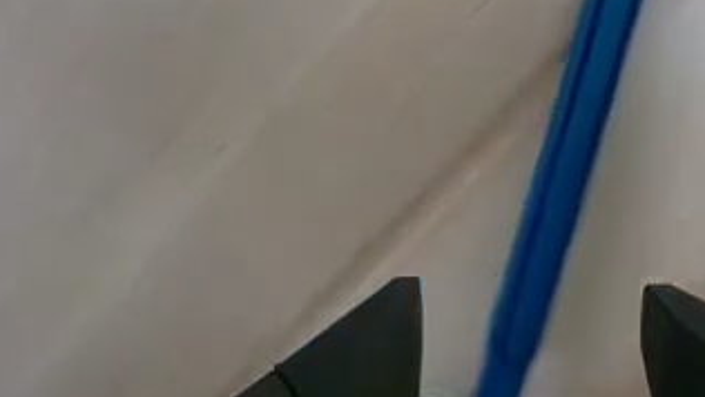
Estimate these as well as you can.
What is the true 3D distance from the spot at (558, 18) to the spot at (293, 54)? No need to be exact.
approximately 5 centimetres
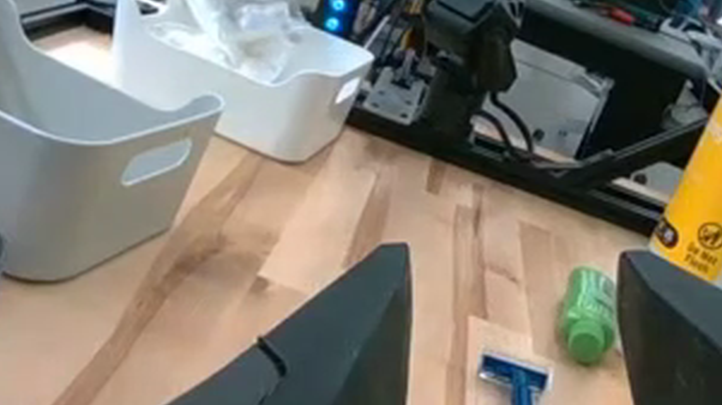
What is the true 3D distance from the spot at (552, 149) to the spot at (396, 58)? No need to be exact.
approximately 24 centimetres
